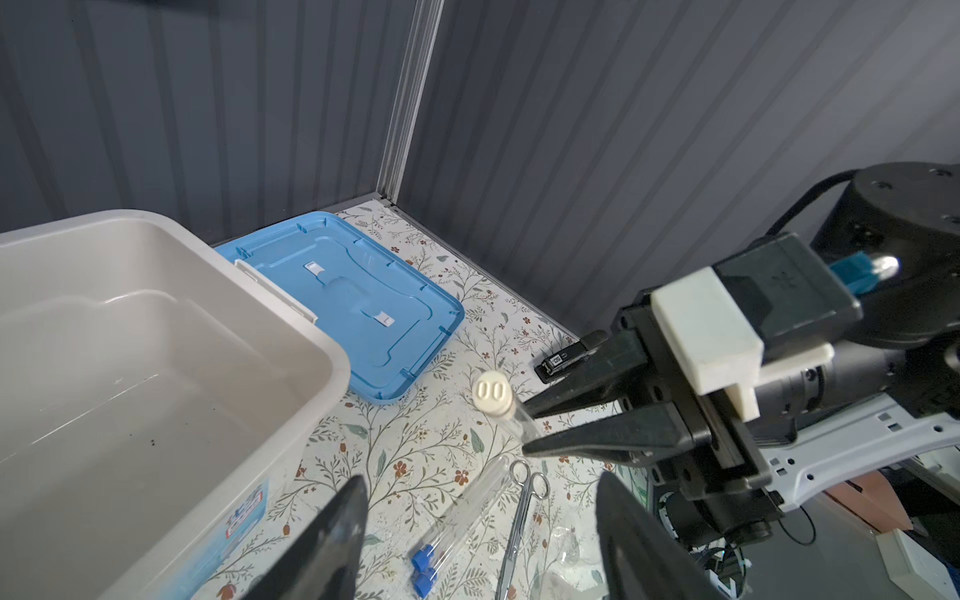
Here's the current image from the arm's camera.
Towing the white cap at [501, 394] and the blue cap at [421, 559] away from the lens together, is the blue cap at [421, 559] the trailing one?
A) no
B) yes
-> A
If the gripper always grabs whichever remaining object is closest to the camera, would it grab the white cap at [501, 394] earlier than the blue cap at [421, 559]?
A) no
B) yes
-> B
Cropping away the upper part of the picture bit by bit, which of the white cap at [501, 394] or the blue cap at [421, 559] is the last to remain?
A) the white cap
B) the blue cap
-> B
